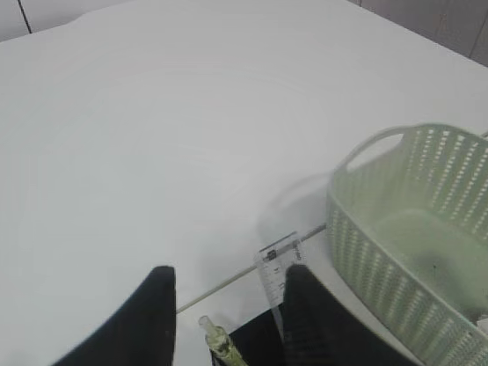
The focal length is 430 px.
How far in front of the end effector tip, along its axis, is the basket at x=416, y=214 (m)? ~0.29 metres
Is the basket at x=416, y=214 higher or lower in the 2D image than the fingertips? higher
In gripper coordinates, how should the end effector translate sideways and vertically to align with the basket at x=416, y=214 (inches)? right: 7 inches, then down: 4 inches
